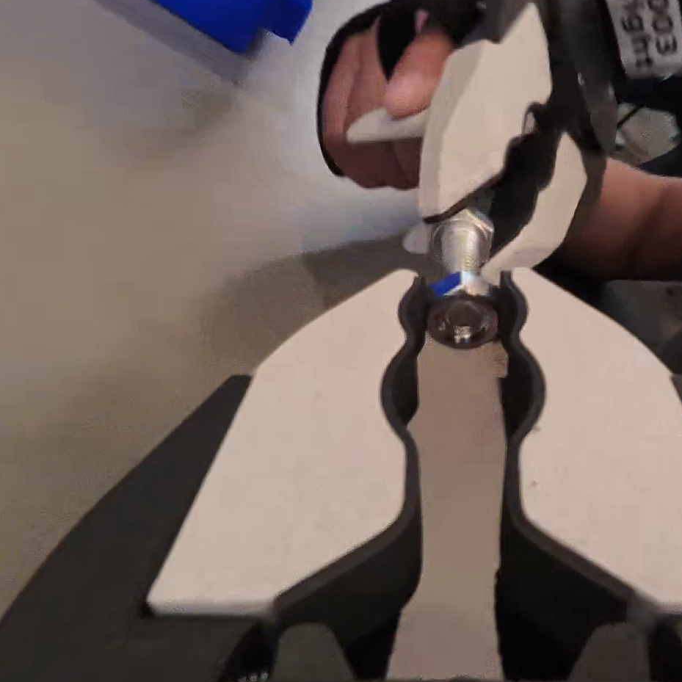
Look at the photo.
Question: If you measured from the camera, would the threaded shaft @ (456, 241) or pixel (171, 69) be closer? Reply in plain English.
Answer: The threaded shaft @ (456, 241), I think.

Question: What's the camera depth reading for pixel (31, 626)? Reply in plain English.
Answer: Around 0.070 metres.

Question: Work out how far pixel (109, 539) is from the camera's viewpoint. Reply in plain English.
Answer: Estimated at 0.077 metres.

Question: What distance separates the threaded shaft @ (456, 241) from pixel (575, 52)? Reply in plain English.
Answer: It comes to 0.113 metres.

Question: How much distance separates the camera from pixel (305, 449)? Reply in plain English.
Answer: I'd estimate 0.084 metres.

